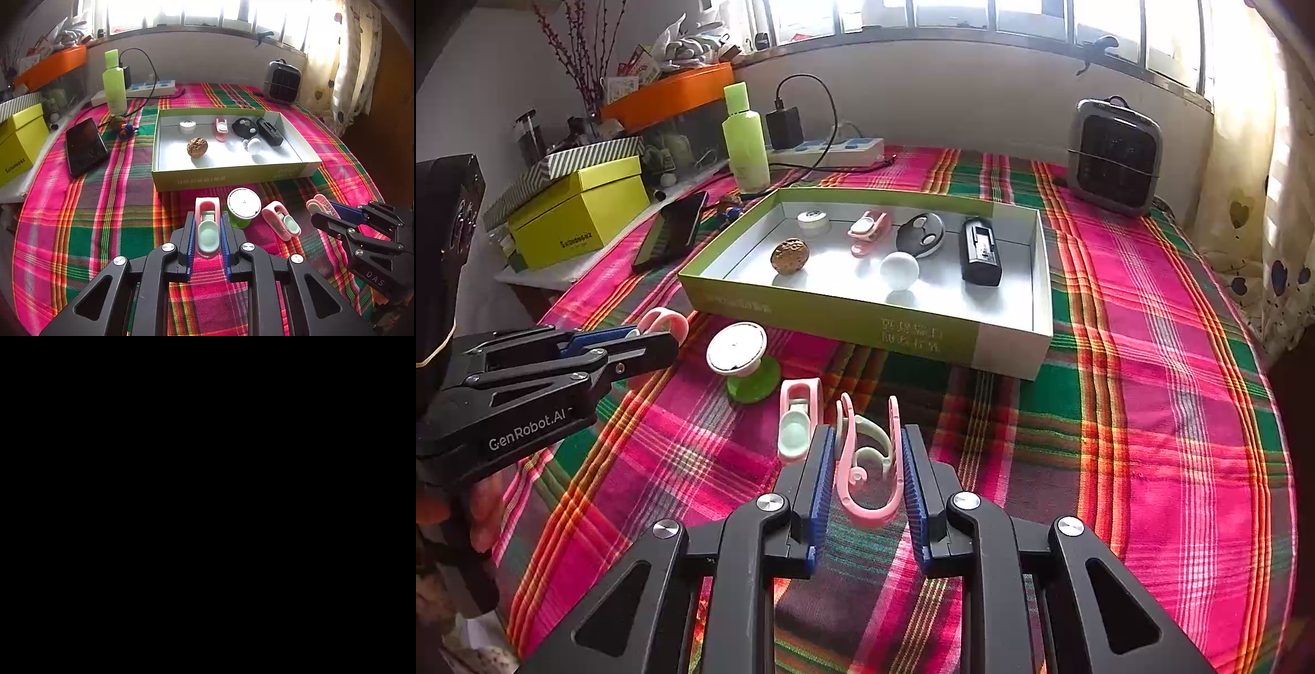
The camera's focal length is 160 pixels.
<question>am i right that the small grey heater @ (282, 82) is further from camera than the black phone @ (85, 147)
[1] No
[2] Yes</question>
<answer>2</answer>
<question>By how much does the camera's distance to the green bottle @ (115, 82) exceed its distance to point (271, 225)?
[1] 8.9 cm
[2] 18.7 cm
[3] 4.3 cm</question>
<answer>1</answer>
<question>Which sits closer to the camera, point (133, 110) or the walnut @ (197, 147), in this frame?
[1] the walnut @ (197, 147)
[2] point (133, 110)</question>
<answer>1</answer>
